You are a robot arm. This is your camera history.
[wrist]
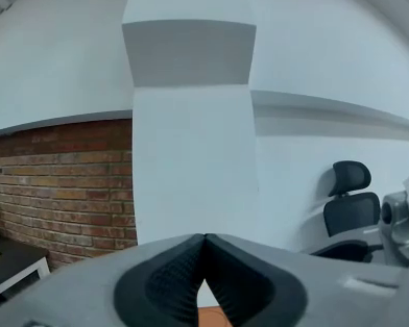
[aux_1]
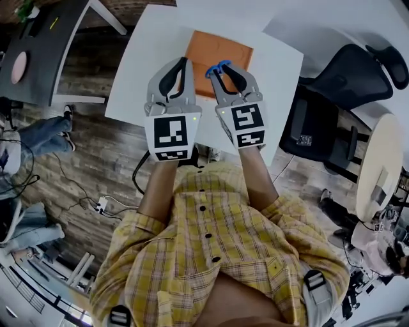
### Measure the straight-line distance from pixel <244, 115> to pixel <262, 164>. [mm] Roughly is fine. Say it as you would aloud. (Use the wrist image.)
Two hundred ninety-six millimetres

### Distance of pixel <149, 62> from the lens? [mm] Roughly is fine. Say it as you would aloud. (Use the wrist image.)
Four hundred thirty-seven millimetres

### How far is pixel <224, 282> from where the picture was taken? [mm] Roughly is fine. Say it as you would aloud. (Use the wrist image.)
Seventy-nine millimetres

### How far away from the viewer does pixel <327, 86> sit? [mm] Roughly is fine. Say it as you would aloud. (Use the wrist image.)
Five hundred eighty-four millimetres

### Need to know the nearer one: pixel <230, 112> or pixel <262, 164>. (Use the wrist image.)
Pixel <230, 112>

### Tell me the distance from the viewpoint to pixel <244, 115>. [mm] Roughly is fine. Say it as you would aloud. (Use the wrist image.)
Five hundred fifteen millimetres

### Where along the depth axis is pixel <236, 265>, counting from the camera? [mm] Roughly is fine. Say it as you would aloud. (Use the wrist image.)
Seventy millimetres

